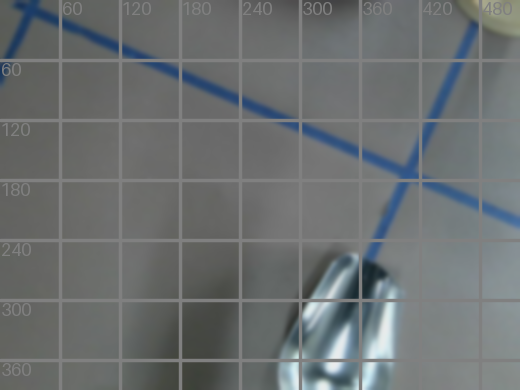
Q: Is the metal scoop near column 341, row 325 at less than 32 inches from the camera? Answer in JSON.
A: {"result": true}
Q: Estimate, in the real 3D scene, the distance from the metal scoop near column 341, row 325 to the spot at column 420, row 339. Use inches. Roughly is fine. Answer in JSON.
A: {"result_in": 3}
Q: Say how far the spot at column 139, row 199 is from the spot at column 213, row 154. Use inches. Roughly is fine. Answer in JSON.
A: {"result_in": 3}
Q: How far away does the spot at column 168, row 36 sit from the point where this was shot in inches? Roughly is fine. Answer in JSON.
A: {"result_in": 14}
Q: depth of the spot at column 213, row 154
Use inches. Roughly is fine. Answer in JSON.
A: {"result_in": 14}
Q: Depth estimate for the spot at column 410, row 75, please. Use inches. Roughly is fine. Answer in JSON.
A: {"result_in": 14}
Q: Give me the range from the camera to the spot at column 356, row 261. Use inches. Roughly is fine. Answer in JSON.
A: {"result_in": 14}
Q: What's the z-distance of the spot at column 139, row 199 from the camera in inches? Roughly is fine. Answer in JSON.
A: {"result_in": 14}
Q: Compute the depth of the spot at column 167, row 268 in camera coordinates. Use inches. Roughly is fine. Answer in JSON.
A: {"result_in": 14}
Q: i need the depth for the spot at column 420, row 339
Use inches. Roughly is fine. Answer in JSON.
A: {"result_in": 14}
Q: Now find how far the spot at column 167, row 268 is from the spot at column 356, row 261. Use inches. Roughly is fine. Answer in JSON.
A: {"result_in": 7}
